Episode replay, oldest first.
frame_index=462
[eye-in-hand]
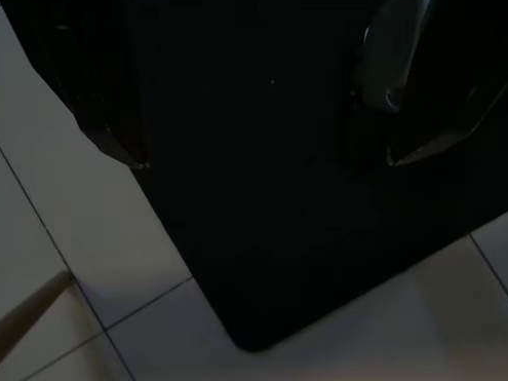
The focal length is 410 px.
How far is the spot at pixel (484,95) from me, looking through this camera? The depth of the spot at pixel (484,95) is 3.1 inches.
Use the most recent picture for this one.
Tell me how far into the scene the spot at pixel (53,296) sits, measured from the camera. Measured from the camera, the spot at pixel (53,296) is 23.7 inches away.
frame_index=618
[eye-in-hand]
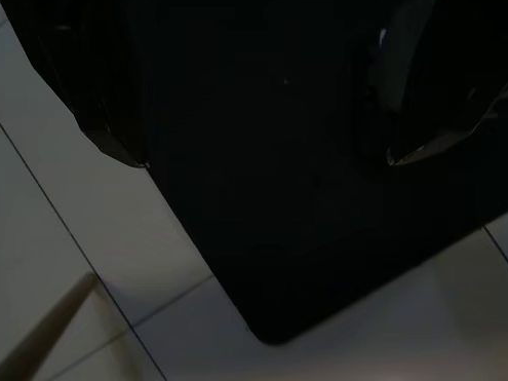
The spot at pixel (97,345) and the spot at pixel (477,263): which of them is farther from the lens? When the spot at pixel (97,345) and the spot at pixel (477,263) are compared by camera distance, the farther is the spot at pixel (97,345).
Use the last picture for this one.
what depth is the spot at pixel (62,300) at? Looking through the camera, the spot at pixel (62,300) is about 23.7 inches away.
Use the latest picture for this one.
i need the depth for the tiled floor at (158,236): The camera depth at the tiled floor at (158,236) is 27.0 inches.
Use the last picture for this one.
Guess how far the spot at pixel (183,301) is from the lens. From the lens, the spot at pixel (183,301) is about 27.1 inches away.
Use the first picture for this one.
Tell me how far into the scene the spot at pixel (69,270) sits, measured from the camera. The camera is separated from the spot at pixel (69,270) by 26.8 inches.
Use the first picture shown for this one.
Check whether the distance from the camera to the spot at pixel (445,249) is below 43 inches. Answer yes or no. Yes
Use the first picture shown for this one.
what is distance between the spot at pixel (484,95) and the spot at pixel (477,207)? The real-world distance between the spot at pixel (484,95) and the spot at pixel (477,207) is approximately 23.1 inches.
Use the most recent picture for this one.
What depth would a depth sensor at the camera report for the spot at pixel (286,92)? The spot at pixel (286,92) lies at roughly 25.1 inches from the camera.
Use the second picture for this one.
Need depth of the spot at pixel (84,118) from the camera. The camera is separated from the spot at pixel (84,118) by 3.1 inches.
